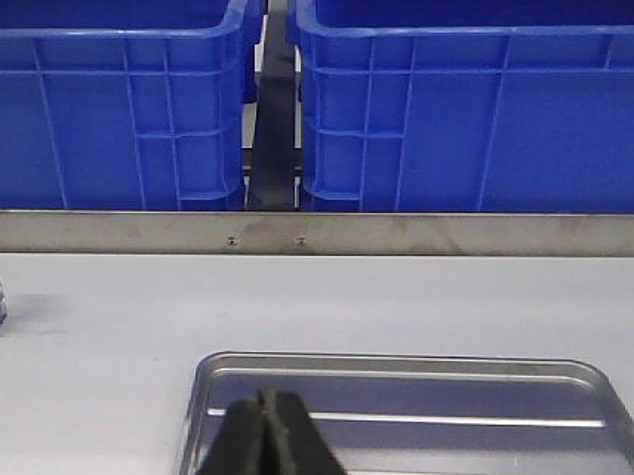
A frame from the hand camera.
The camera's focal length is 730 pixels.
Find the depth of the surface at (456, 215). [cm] 58.5 centimetres
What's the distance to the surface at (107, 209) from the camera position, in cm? 58.5 centimetres
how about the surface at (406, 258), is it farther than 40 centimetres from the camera yes
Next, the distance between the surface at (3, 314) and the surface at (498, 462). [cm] 33.1 centimetres
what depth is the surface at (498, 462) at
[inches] 14.9 inches
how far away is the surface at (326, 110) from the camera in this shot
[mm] 545 millimetres
